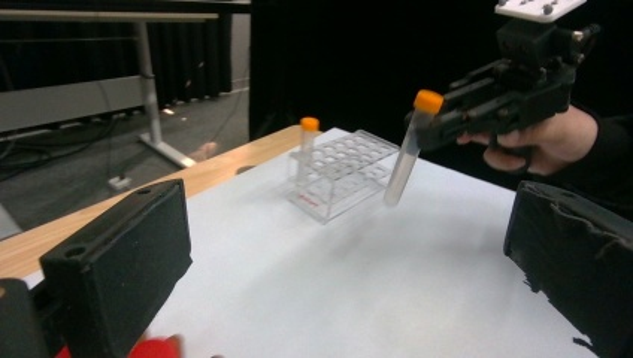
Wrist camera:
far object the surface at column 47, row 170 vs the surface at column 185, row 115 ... the surface at column 185, row 115
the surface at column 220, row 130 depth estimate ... 2.14 meters
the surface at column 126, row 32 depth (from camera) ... 1.85 meters
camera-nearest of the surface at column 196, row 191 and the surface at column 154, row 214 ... the surface at column 154, row 214
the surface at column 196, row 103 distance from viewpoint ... 2.49 meters
